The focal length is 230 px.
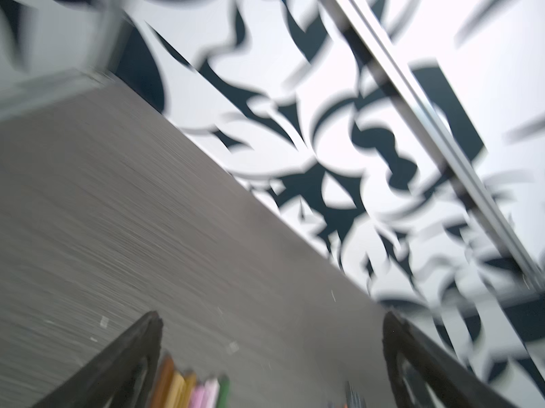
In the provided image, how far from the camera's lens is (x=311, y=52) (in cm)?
44.0

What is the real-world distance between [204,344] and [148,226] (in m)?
0.192

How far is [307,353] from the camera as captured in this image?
1.574 ft

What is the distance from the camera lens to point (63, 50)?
0.395 meters

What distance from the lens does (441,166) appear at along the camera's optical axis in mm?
546

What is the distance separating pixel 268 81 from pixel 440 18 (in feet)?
1.032

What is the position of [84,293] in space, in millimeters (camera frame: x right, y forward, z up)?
(-229, 277, -101)

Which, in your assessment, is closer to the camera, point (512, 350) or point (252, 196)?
point (252, 196)

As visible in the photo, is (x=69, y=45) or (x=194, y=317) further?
(x=69, y=45)

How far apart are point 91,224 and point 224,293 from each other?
0.229 meters

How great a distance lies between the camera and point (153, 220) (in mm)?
383

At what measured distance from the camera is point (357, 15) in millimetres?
375

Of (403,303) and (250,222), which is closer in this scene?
(250,222)

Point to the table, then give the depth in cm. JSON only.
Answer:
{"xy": [75, 211], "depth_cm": 31.0}

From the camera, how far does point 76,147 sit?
1.151ft

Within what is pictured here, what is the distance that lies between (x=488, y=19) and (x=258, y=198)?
56.8 centimetres

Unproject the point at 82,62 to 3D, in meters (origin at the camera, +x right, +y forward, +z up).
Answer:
(-0.391, 0.451, 0.272)

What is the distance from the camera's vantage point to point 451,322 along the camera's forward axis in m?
0.813
